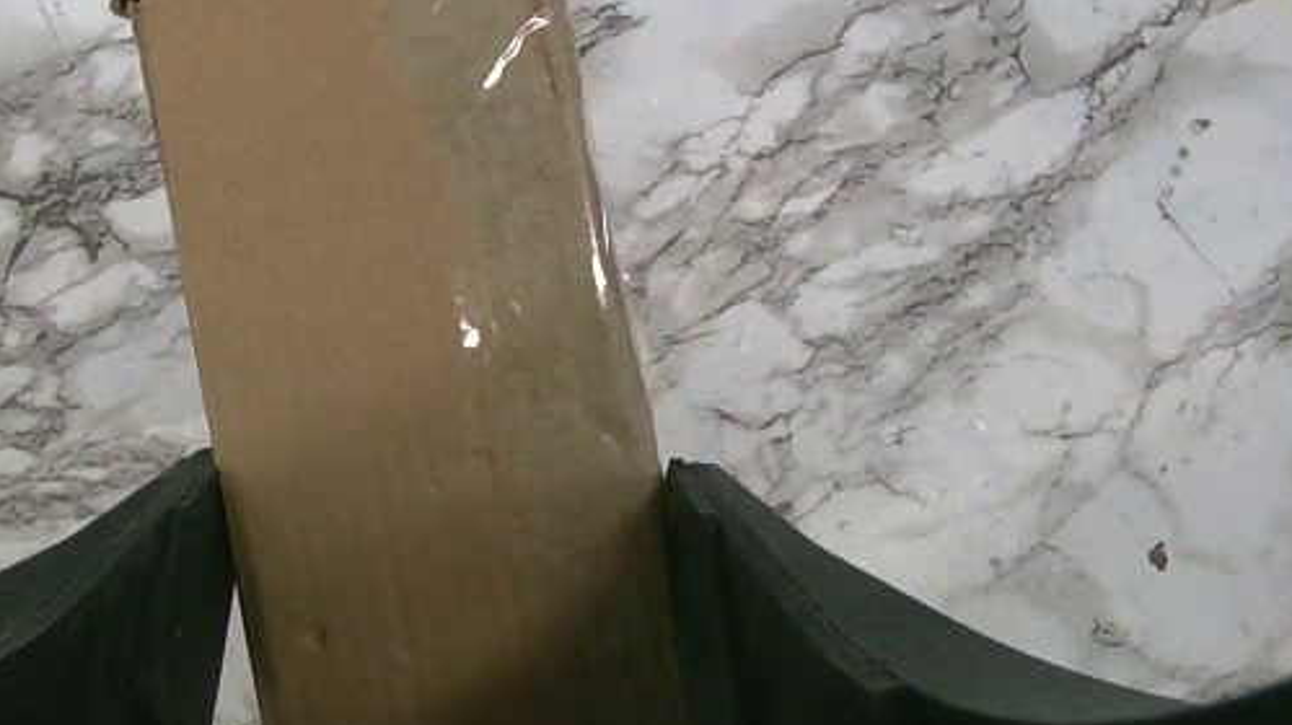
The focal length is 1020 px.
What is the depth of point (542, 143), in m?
0.143
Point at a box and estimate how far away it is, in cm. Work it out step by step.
Position in the image: (436, 457)
Endpoints: (229, 504), (648, 419)
Apparent span = sqrt((648 - 229)^2 + (504 - 419)^2) = 428 px
True span ≈ 5.8 cm
Depth = focal length * true span / apparent span = 1020 * 5.8 / 428 = 13.8 cm
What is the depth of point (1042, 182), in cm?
35.5
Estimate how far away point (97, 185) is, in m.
0.316
